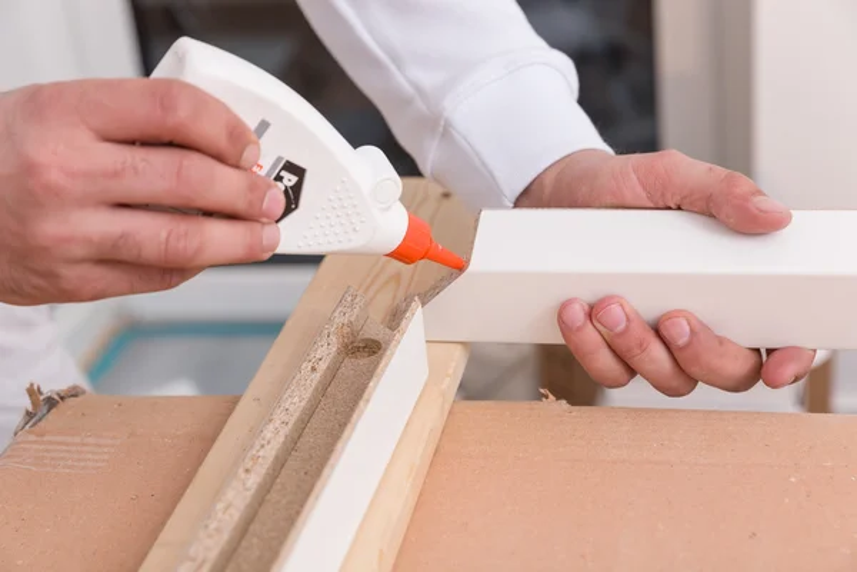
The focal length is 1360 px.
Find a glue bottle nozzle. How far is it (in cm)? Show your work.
Pixel: (423, 246)
Edge pixels: (404, 238), (463, 266)
Apparent size = √((463 - 404)² + (266 - 238)²) = 65 px
True size ≈ 3.3 cm
Depth = focal length · true size / apparent size = 1360 · 3.3 / 65 = 69.0 cm
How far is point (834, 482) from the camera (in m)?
0.612
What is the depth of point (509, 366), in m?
1.015
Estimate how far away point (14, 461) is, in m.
0.663
